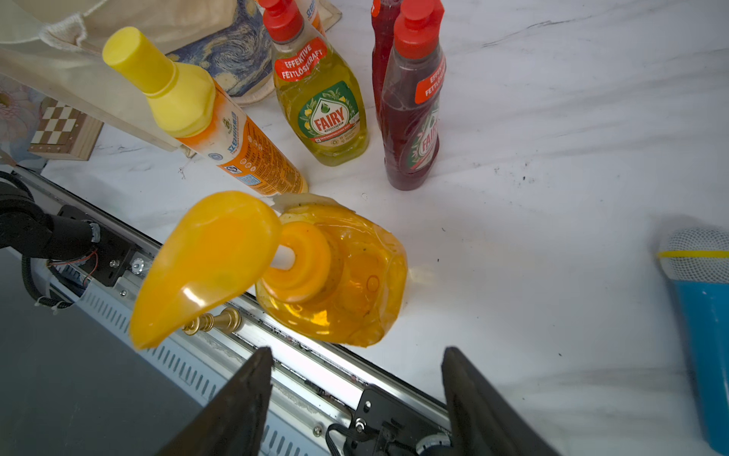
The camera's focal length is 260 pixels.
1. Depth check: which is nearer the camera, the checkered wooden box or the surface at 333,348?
The surface at 333,348 is in front.
